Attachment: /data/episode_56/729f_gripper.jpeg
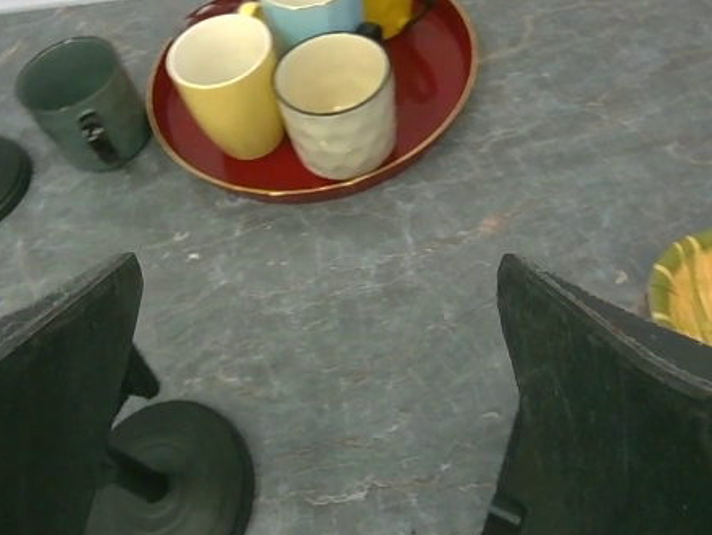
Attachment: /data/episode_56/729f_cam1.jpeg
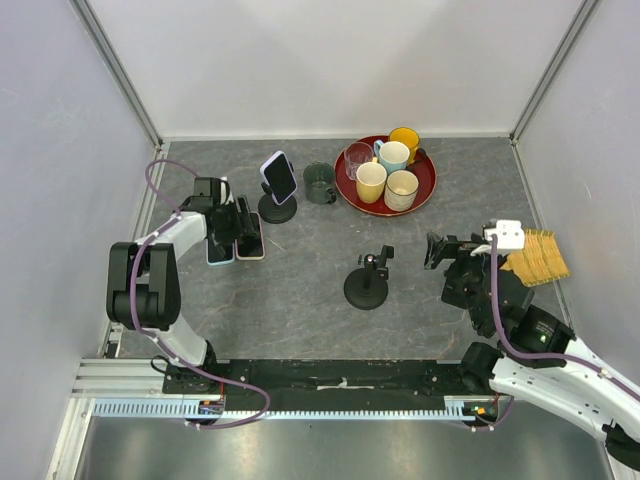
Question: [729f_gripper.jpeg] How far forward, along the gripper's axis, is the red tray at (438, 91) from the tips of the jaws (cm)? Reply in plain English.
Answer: Approximately 33.8 centimeters.

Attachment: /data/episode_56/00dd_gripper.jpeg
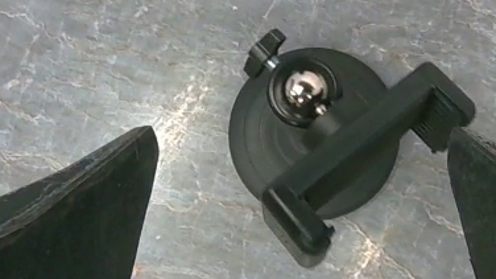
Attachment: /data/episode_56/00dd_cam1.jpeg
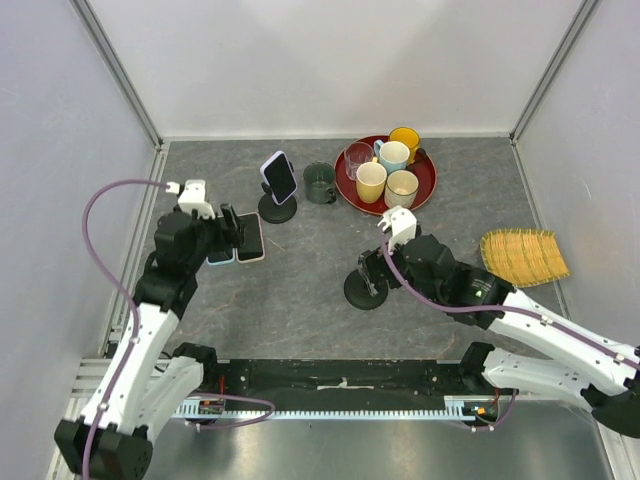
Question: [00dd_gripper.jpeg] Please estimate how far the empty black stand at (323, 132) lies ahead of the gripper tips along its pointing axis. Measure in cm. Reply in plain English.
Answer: Estimated 0.9 centimeters.

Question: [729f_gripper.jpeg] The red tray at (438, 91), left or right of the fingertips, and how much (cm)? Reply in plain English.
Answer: Close to 10.4 centimeters right.

